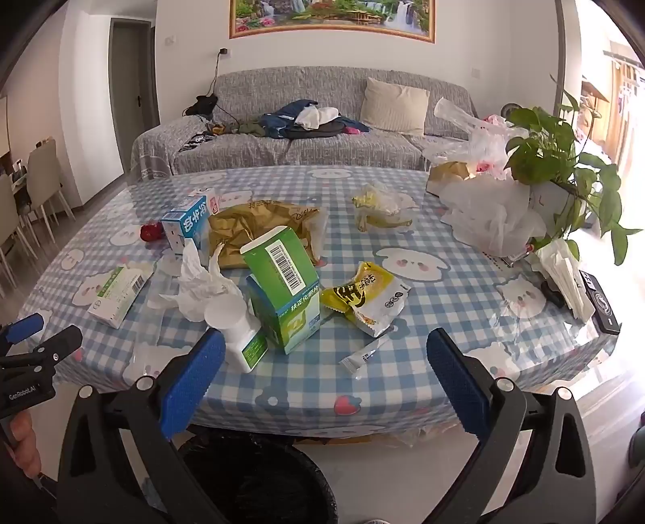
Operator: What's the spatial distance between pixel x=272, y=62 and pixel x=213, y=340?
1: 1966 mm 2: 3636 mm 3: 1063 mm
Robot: 1
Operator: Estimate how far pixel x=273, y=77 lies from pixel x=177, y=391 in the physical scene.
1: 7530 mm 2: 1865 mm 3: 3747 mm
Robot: 2
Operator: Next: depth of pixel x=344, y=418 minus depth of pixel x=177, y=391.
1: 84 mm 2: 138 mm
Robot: 2
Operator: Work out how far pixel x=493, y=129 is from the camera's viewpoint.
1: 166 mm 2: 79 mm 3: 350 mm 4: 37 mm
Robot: 3
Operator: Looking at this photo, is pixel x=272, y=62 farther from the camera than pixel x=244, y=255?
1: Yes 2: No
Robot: 1
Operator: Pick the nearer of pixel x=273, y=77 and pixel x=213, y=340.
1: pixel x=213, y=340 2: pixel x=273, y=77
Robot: 1
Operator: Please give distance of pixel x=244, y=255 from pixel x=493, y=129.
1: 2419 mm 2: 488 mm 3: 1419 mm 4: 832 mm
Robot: 2
